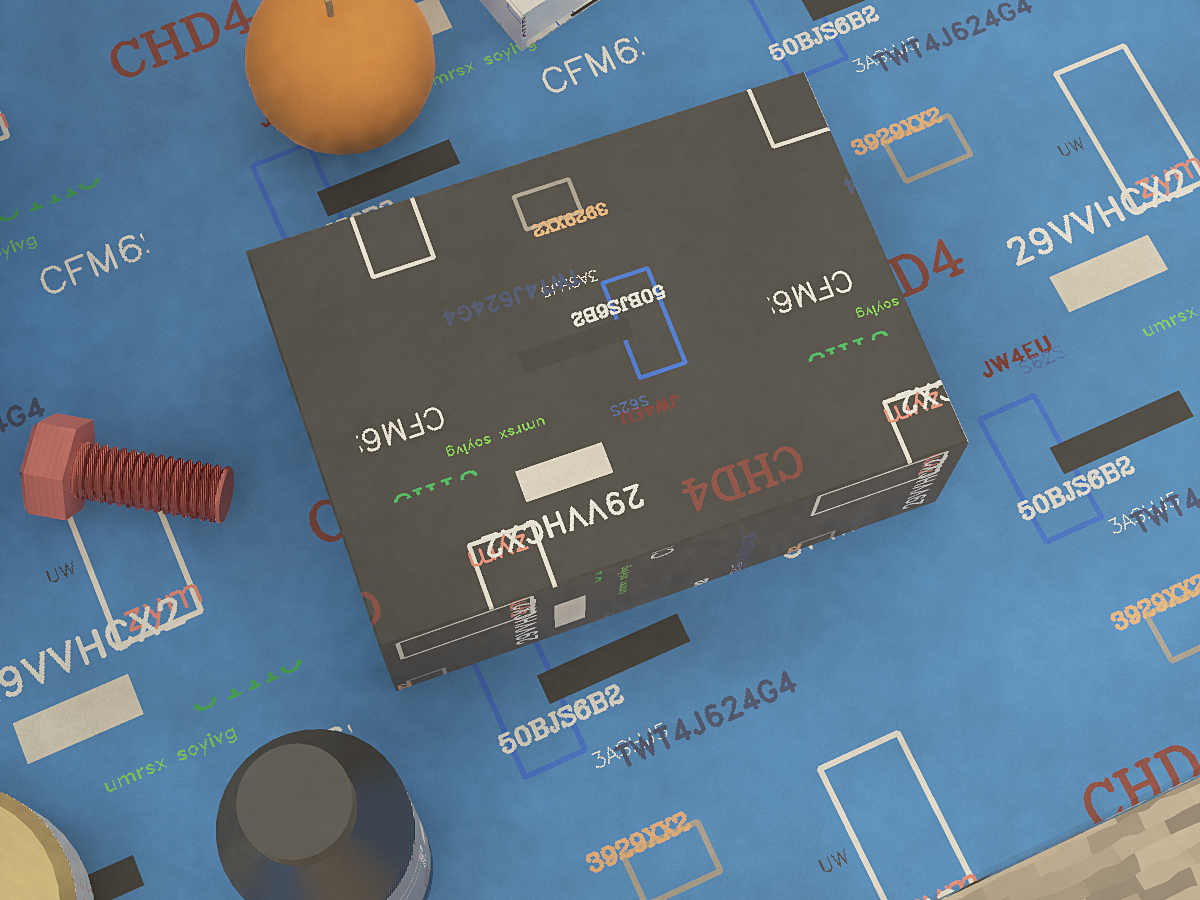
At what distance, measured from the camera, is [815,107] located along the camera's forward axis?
2.252 feet

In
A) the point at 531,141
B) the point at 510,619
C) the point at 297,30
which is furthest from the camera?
the point at 531,141

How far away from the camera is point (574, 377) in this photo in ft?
2.15

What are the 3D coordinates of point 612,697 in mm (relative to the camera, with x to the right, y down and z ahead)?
(4, 82, 687)

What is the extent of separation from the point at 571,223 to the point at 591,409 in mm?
64

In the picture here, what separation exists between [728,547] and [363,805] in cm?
16.4

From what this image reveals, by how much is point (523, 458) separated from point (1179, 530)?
0.23m

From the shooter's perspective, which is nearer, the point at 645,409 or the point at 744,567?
the point at 645,409

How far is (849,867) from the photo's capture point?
2.198ft

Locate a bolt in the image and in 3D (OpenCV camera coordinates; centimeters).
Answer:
(114,476), at (-16.0, 0.9, 68.3)

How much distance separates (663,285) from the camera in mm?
665

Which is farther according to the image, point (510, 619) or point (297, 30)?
point (297, 30)

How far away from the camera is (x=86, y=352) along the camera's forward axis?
0.72 metres

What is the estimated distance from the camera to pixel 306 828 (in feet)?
1.75

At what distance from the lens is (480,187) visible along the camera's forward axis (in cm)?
67.6

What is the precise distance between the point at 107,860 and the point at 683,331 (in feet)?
0.82

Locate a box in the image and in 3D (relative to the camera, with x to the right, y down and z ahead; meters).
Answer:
(605, 377), at (0.002, -0.023, 0.655)

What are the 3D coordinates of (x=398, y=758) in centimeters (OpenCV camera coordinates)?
(-6.6, 10.1, 67.9)

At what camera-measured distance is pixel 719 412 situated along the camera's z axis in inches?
25.66
